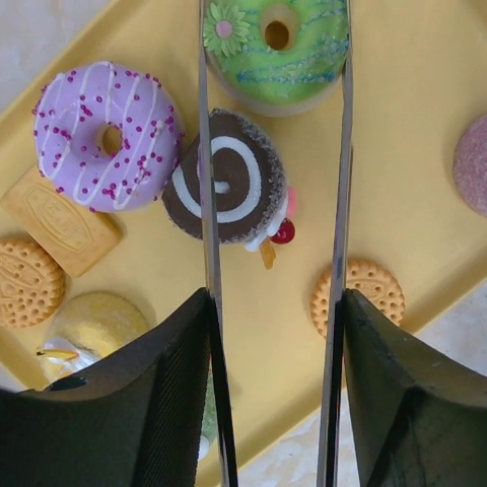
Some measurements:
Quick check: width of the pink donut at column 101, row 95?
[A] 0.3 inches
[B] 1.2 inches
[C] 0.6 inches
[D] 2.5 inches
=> D
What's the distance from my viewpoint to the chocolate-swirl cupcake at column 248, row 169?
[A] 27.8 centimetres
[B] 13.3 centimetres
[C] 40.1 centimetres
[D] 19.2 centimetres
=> D
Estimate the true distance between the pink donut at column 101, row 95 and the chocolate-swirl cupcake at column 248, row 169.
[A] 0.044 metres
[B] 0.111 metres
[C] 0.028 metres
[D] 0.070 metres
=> D
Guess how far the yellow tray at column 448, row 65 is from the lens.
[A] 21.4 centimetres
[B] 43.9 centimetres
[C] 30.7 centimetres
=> A
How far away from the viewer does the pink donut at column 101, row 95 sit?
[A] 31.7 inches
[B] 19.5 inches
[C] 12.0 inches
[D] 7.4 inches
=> D
